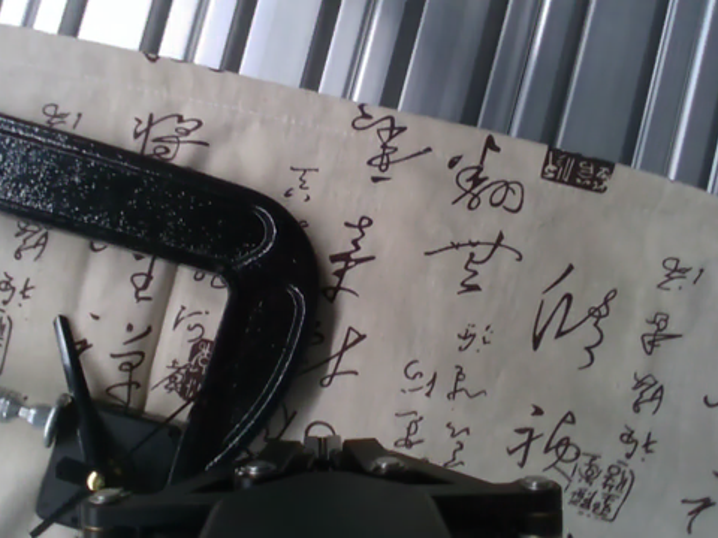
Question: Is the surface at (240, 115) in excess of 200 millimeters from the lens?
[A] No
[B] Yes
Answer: [B]

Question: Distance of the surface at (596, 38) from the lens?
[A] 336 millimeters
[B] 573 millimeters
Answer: [A]

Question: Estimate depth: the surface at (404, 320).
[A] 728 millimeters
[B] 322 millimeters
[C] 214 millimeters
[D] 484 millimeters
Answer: [B]

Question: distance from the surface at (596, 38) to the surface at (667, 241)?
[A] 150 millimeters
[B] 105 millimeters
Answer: [B]

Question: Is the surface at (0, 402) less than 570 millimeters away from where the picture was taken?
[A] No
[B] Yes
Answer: [B]

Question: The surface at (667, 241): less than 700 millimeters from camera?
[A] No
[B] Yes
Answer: [B]

